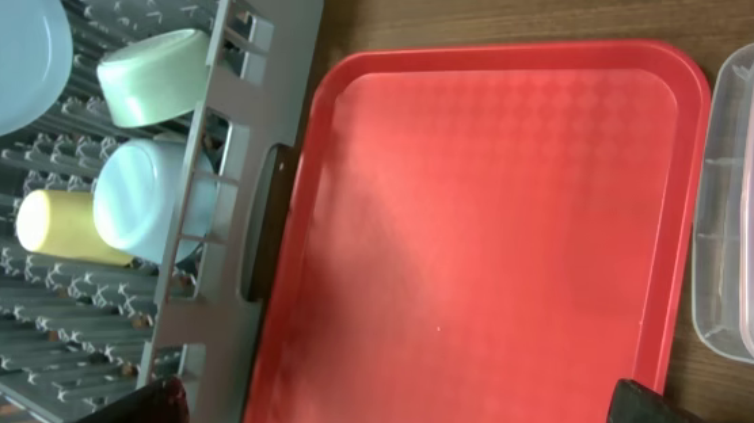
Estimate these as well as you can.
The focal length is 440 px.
* **jaw tips to the red tray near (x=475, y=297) forward along the approach axis:** 20.2 cm
